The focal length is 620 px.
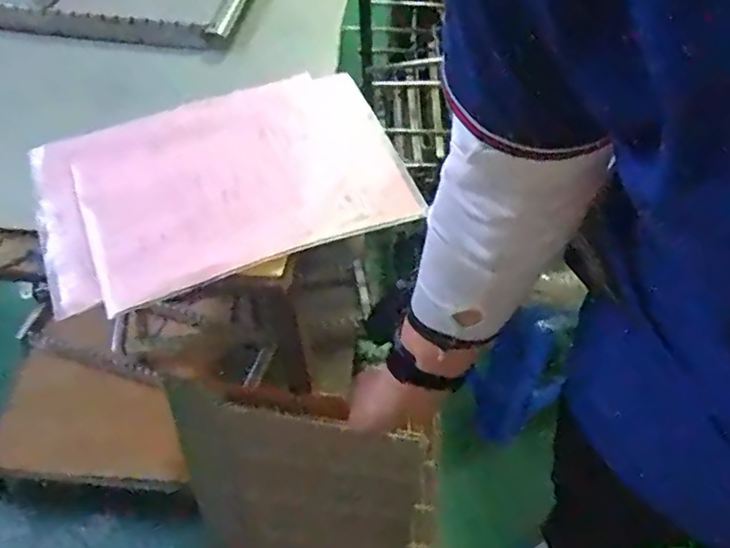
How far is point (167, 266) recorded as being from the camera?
0.549 m

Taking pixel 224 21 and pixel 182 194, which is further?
pixel 224 21

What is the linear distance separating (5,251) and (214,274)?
207mm

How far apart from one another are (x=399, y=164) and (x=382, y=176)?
2.4cm

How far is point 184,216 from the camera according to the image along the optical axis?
1.924 feet

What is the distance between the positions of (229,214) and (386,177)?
0.157 m

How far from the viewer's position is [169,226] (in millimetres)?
578

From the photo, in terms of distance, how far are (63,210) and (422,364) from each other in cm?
37.0

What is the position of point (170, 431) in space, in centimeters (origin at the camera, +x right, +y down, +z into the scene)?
(-37.6, 30.6, 120.4)

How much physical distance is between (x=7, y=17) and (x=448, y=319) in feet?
2.281

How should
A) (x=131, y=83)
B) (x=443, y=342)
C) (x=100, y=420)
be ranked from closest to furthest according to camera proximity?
1. (x=443, y=342)
2. (x=131, y=83)
3. (x=100, y=420)

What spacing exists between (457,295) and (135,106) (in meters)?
0.643

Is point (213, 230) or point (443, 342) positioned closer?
point (443, 342)

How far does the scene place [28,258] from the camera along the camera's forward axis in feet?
1.896

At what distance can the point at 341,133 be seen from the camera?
0.654 metres

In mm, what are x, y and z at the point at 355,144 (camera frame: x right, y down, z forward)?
(-10, -134, 643)

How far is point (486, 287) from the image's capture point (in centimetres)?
43.2

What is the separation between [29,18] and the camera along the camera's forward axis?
0.782 m

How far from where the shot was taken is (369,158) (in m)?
0.631

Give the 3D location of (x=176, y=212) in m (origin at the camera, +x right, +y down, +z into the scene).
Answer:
(-0.178, -0.058, 0.587)

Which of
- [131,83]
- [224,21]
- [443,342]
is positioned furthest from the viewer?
[131,83]

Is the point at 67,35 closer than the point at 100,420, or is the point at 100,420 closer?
the point at 67,35

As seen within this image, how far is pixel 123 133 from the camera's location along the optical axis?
64.8 centimetres
